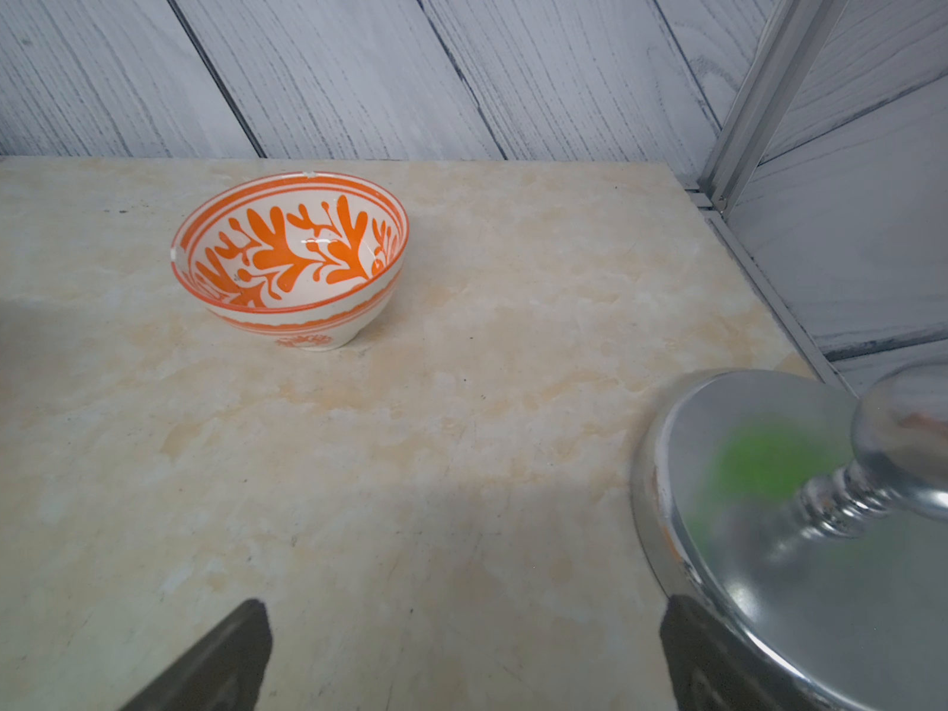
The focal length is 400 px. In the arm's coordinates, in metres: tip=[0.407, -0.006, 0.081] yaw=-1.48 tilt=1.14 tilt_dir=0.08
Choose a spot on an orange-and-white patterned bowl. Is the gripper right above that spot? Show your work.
Orange-and-white patterned bowl: pixel (287, 253)
Where the gripper would land: (465, 644)
Error right in the picture ≈ -0.108 m
Error up in the picture ≈ 0.179 m
Picture right, in the arm's axes = (cos(yaw), sin(yaw)) = (cos(-1.48), sin(-1.48)) = (0.091, -0.996)
Picture up, in the arm's axes = (-sin(yaw), cos(yaw)) = (0.996, 0.091)
Move = error right × picture right + error up × picture up = -0.108 × (0.091, -0.996) + 0.179 × (0.996, 0.091) = (0.168, 0.124) m
Goal = tip + move = (0.407, -0.006) + (0.168, 0.124) = (0.575, 0.118) m
Length of the move = √(0.168² + 0.124²) = 0.209 m
Lined up (within 0.02 m)? 0.209 ≥ 0.02, so no
